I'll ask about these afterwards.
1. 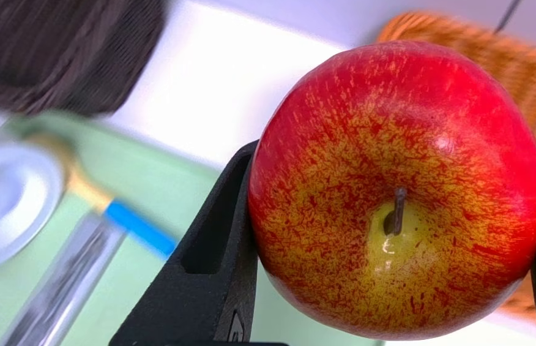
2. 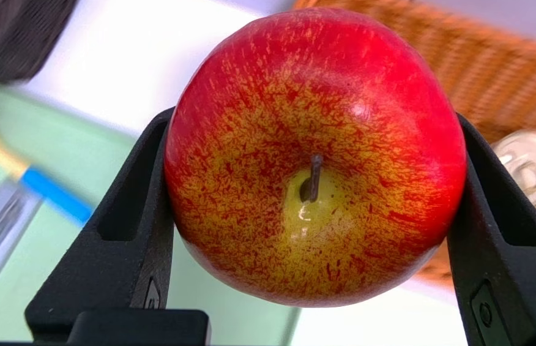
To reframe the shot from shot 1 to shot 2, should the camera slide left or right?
Right.
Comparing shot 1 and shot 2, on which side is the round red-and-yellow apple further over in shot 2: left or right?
Left.
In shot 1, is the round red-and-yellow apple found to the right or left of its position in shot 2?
Right.
